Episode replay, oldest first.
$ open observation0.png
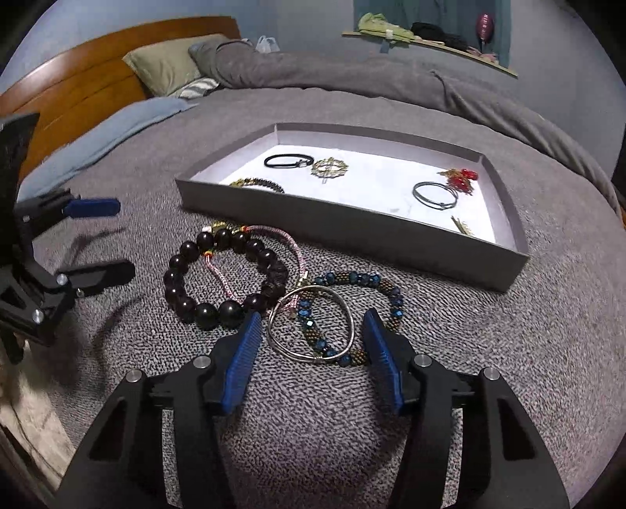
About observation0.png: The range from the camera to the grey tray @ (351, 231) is 0.149 metres.
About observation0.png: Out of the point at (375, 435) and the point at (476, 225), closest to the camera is the point at (375, 435).
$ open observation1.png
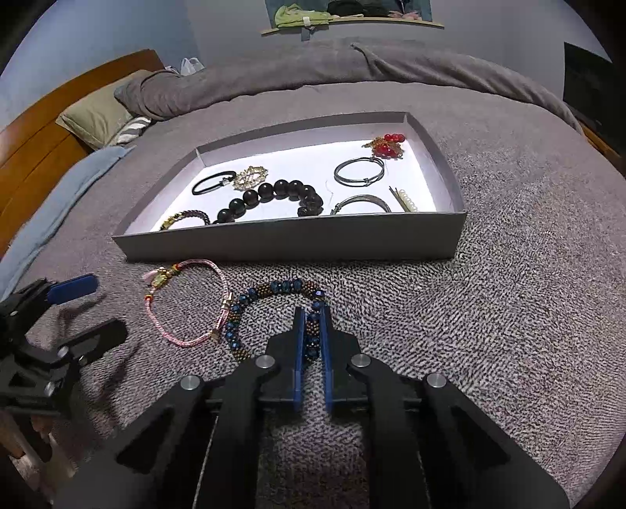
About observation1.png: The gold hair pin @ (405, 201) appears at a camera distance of 0.168 metres.
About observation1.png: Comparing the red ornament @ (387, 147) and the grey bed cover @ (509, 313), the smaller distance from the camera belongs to the grey bed cover.
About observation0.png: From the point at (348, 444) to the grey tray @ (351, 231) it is 0.120 metres.
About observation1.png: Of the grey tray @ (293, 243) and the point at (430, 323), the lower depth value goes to the point at (430, 323).
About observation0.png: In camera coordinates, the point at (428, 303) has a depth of 0.128 metres.
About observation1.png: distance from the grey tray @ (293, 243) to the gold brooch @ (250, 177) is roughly 0.147 metres
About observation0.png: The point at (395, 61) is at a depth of 0.821 metres.
